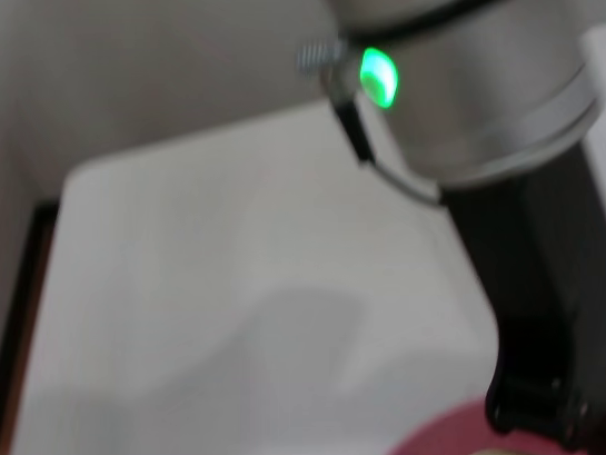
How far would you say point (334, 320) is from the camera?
0.432 meters

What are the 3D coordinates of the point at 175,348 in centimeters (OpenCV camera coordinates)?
(-8.4, 8.0, 44.5)

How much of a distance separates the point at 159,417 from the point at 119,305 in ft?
0.377

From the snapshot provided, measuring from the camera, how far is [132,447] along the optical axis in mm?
393

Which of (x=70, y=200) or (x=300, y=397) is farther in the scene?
(x=70, y=200)

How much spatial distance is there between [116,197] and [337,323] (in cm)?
27.3

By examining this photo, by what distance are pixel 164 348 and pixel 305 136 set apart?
25.0cm

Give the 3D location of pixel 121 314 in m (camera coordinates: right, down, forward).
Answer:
(-0.129, 0.062, 0.484)

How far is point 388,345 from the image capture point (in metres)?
0.407

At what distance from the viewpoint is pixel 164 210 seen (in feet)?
1.881

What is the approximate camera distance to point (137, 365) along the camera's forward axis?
44.2cm

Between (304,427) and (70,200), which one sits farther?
(70,200)

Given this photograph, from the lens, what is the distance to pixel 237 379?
41.3cm

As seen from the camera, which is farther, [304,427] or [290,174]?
[290,174]

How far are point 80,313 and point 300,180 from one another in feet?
0.658

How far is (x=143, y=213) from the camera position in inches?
22.73

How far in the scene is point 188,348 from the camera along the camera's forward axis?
442mm

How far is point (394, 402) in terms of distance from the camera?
0.375 m

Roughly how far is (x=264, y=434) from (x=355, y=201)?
8.19 inches

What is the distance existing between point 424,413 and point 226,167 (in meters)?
0.314

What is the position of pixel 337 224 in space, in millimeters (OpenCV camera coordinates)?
(26, -3, 506)
